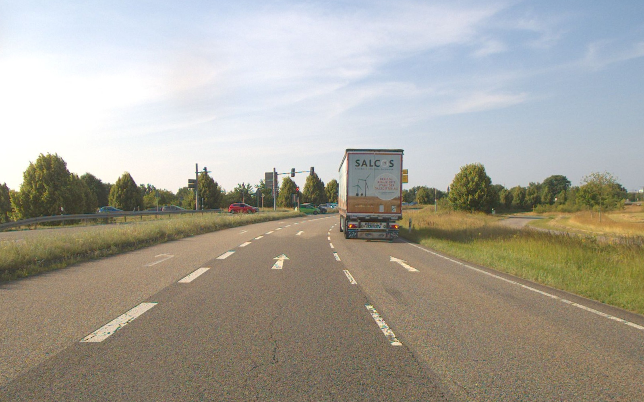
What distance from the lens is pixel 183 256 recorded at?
19.6 meters

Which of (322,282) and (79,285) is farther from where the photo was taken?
(322,282)

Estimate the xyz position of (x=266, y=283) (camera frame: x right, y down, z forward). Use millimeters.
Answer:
(-1121, 1595, 13142)

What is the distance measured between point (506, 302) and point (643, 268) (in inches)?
216

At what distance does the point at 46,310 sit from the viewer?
31.1ft

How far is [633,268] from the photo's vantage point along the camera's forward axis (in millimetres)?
14388

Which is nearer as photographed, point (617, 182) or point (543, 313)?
point (543, 313)

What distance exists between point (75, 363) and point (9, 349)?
1.11m

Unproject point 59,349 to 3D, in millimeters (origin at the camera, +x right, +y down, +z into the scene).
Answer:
(-2799, 1515, 6860)

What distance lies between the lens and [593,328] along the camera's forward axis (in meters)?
8.69

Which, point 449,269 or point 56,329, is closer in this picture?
point 56,329

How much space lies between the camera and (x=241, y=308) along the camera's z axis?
32.3 feet

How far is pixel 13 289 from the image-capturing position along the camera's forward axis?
467 inches

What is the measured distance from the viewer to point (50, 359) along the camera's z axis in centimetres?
650

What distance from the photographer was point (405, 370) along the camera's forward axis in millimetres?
6244

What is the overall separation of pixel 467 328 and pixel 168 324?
3.90 metres

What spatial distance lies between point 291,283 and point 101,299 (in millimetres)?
3886

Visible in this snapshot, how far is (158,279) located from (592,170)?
167 feet

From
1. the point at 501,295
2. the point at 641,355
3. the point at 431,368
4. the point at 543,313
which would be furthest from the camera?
the point at 501,295

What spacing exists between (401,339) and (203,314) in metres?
3.10

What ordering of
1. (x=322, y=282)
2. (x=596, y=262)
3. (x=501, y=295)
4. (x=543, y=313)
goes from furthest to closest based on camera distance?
(x=596, y=262), (x=322, y=282), (x=501, y=295), (x=543, y=313)

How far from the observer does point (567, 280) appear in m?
13.3

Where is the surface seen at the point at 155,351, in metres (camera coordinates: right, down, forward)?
(-1.79, 1.54, 6.91)
